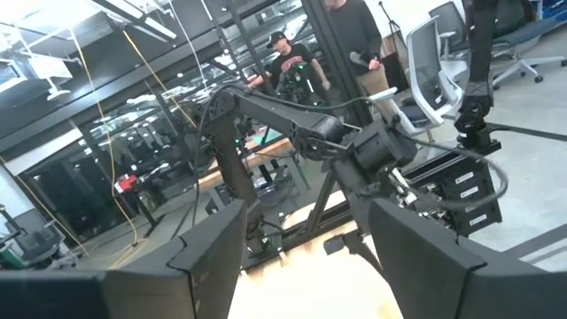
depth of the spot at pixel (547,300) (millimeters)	43
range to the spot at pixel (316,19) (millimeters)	601
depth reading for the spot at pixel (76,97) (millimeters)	4184
